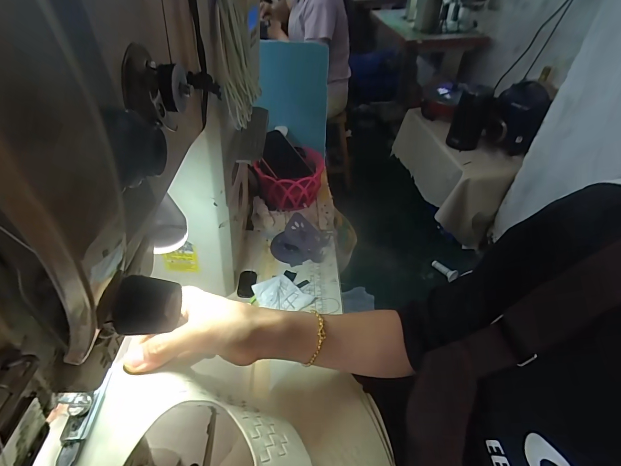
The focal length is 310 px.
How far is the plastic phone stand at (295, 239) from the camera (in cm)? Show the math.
Opposite edges: (281, 232), (322, 261)
Actual size ≈ 8.7 cm
Size in pixels = √((322 − 281)² + (261 − 232)²) = 50 px
Depth = focal length × actual size / size in pixels = 310 × 8.7 / 50 = 53.9 cm
